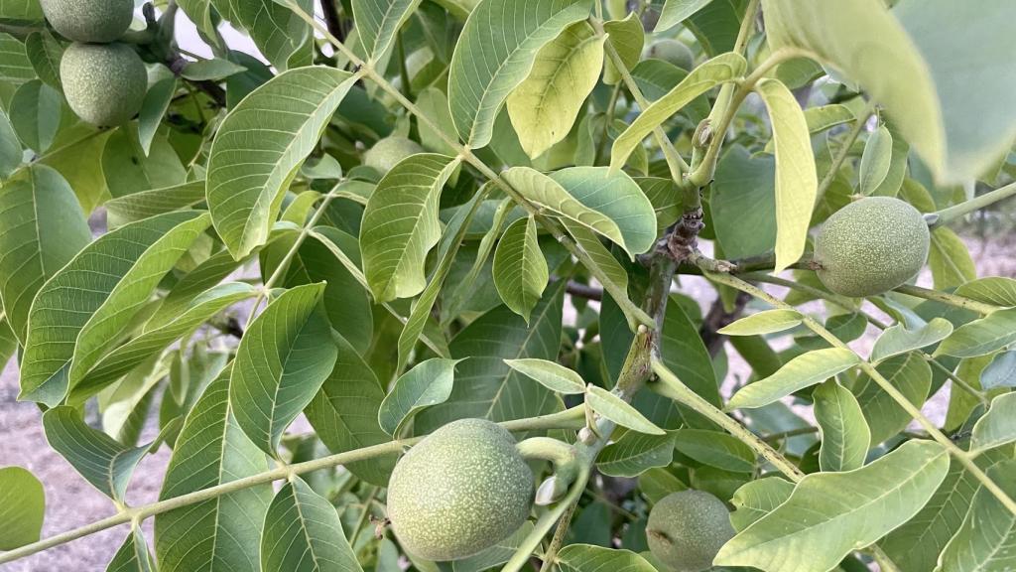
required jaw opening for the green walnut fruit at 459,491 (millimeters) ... 40
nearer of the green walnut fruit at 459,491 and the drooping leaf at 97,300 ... green walnut fruit
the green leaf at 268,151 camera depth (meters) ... 0.358
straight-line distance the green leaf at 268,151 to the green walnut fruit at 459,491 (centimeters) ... 13.2
